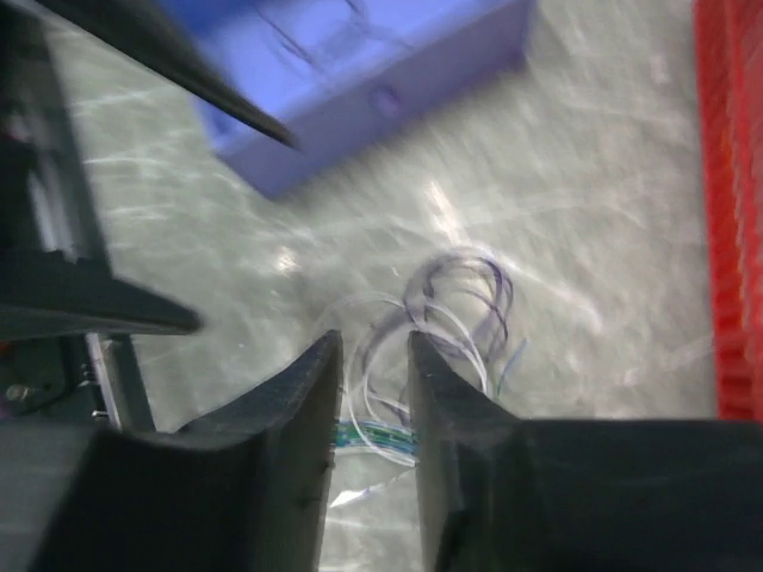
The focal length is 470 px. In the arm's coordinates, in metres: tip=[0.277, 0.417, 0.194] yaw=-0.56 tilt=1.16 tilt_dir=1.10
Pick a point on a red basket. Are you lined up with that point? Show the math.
Red basket: pixel (727, 24)
Going straight down, the gripper lands at: (432, 380)
Offset right in the image ~ 0.179 m
Offset up in the image ~ 0.191 m
Image right, in the arm's axes = (cos(yaw), sin(yaw)) = (cos(-0.56), sin(-0.56)) = (0.847, -0.531)
Image up, in the arm's axes = (-sin(yaw), cos(yaw)) = (0.531, 0.847)
Move = offset right * image right + offset up * image up = 0.179 * (0.847, -0.531) + 0.191 * (0.531, 0.847) = (0.253, 0.067) m
Target = tip + move = (0.277, 0.417) + (0.253, 0.067) = (0.530, 0.484) m
Length of the move = sqrt(0.253**2 + 0.067**2) = 0.262 m
Lined up (within 0.02 m)? 0.262 >= 0.02, so no
